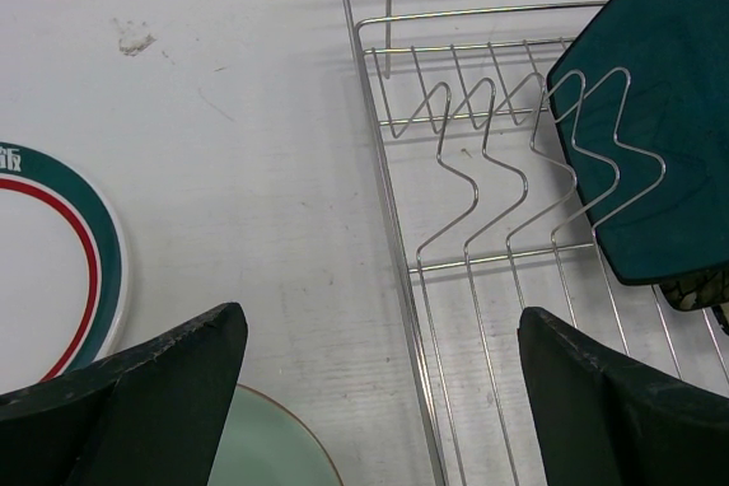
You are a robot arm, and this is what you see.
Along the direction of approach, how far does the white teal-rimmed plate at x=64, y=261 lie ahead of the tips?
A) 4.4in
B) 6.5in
A)
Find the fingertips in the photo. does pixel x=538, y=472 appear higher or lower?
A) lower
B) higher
A)
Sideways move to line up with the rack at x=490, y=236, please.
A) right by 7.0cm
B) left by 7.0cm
A)
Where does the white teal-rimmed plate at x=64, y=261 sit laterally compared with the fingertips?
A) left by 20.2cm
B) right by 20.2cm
A)
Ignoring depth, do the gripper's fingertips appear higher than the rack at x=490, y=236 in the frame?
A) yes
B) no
B)
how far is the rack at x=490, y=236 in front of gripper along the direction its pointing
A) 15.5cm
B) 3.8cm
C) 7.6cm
A)
